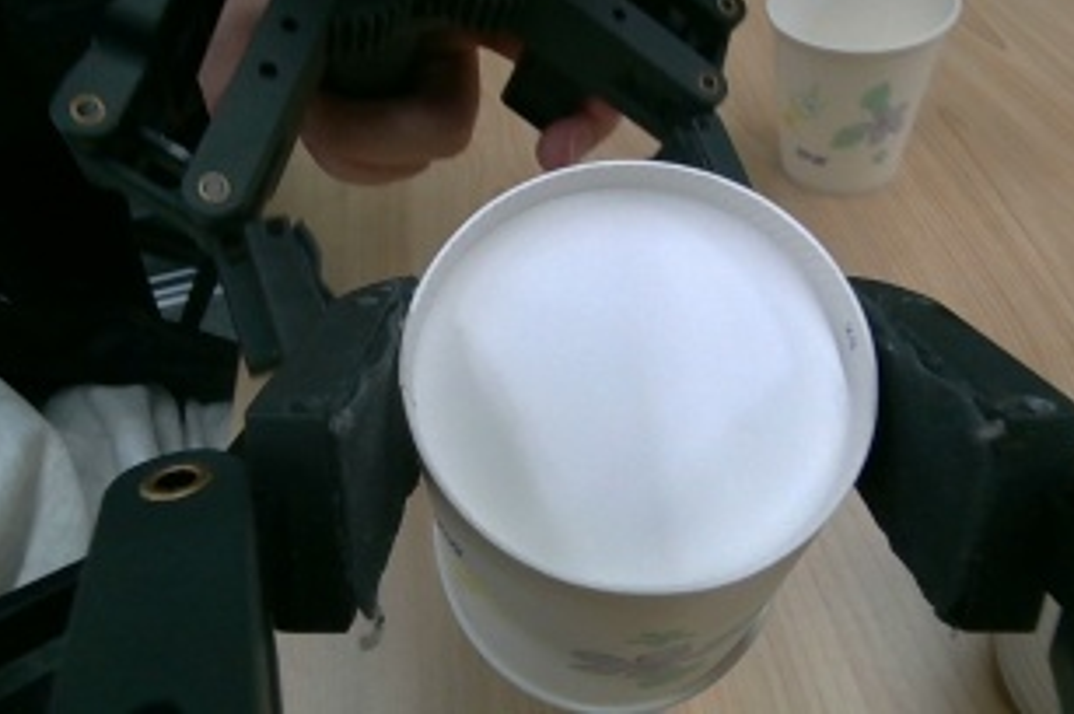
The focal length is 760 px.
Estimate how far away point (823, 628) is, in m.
0.223
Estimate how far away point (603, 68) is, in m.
0.163
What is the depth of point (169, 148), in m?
0.129
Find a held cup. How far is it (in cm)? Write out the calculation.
Pixel: (638, 383)
Opposite edges: (418, 295), (803, 550)
Apparent size = sqrt((803 - 418)^2 + (550 - 295)^2) = 462 px
True size ≈ 4.9 cm
Depth = focal length * true size / apparent size = 760 * 4.9 / 462 = 8.1 cm
